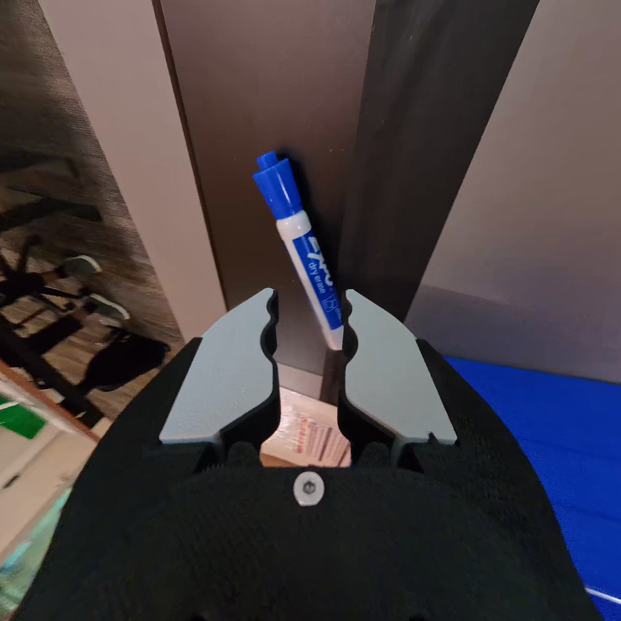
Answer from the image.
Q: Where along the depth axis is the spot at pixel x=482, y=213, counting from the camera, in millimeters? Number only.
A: 116
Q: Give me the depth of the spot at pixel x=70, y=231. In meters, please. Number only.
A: 1.438
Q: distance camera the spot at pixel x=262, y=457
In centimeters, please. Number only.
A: 44.7
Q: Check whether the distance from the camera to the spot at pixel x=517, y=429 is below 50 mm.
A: no
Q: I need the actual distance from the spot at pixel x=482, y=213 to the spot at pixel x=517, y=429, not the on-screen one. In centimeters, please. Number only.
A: 10.1
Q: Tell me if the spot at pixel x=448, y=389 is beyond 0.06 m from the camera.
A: yes
